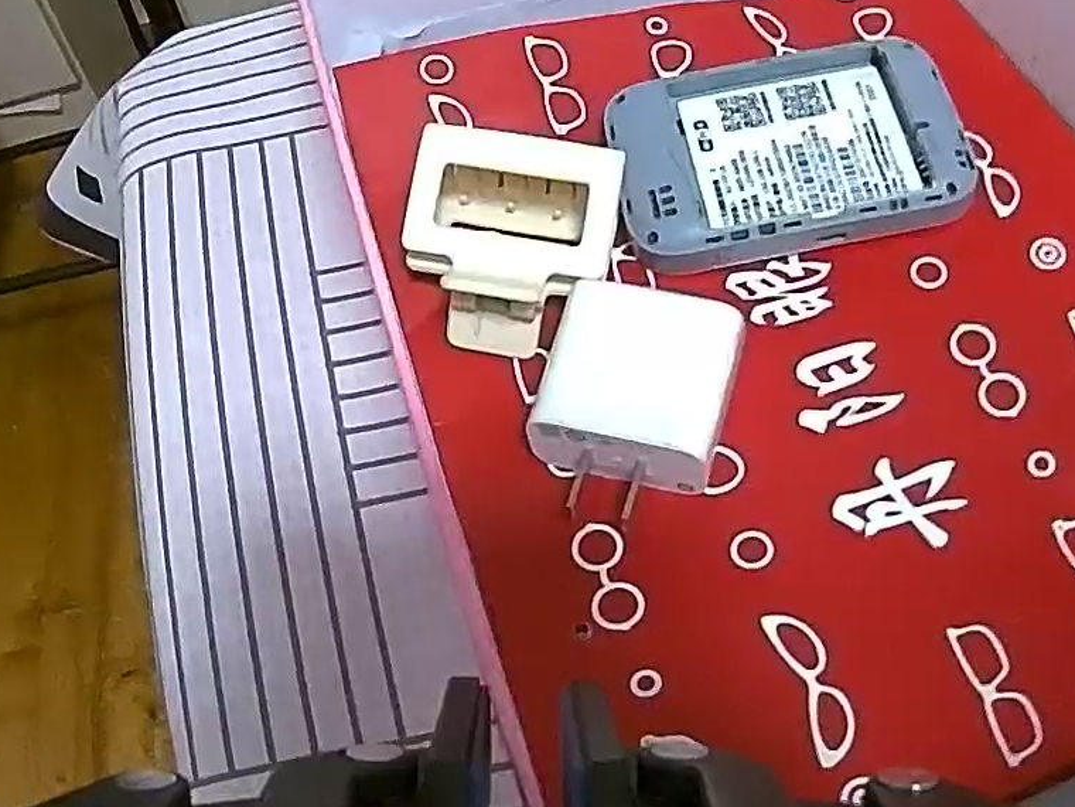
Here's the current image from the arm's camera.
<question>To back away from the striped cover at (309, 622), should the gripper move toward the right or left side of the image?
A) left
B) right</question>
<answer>B</answer>
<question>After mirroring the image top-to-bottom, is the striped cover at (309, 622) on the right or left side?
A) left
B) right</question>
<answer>A</answer>
